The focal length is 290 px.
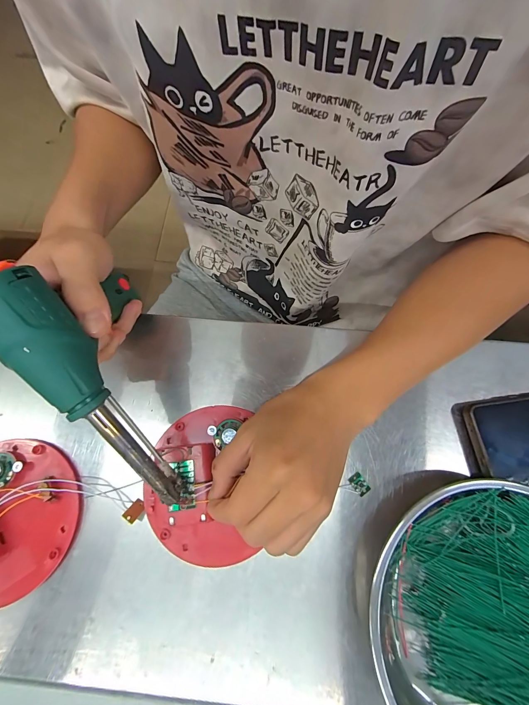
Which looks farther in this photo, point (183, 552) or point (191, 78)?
point (183, 552)

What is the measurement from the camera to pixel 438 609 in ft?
0.707

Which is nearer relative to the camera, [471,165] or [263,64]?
[263,64]

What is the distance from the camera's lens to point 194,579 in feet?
0.764

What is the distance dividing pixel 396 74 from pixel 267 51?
0.254ft

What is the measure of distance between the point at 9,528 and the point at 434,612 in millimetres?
339

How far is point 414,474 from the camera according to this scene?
25.2cm

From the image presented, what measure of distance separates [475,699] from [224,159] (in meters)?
0.450

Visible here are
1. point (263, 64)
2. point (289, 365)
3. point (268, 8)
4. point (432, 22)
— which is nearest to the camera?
point (432, 22)

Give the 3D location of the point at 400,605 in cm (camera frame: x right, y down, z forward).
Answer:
(10.3, 19.2, 22.2)

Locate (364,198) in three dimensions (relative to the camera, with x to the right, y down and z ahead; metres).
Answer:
(0.070, -0.108, 0.204)

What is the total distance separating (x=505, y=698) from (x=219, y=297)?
0.476 meters

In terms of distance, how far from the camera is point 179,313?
0.447 m

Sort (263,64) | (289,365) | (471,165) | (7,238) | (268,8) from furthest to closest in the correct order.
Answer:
(7,238), (289,365), (471,165), (263,64), (268,8)

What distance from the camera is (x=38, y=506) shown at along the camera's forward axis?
242 mm

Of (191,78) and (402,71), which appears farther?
(191,78)

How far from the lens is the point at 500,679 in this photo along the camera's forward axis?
20.4cm

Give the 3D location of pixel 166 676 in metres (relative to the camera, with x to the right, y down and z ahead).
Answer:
(-0.073, 0.240, 0.217)

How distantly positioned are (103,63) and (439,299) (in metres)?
0.347

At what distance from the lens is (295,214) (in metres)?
0.269

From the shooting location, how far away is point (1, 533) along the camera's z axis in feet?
0.780

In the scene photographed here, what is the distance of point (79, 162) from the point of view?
0.894 ft

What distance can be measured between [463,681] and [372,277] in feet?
1.209
